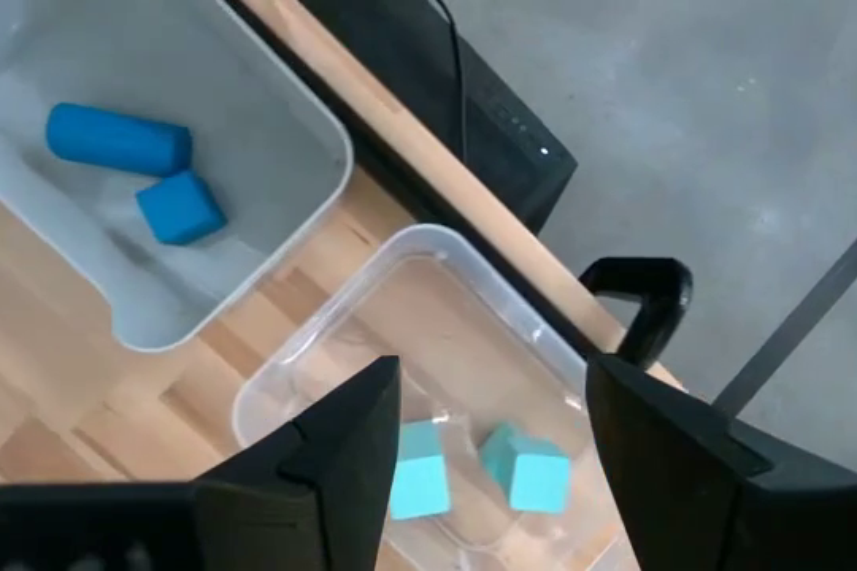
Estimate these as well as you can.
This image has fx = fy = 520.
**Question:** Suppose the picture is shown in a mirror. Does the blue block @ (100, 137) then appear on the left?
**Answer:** No

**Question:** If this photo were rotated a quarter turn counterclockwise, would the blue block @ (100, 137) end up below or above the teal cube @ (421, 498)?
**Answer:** Below

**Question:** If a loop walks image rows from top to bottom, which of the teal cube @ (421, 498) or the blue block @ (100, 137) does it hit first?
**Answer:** The blue block

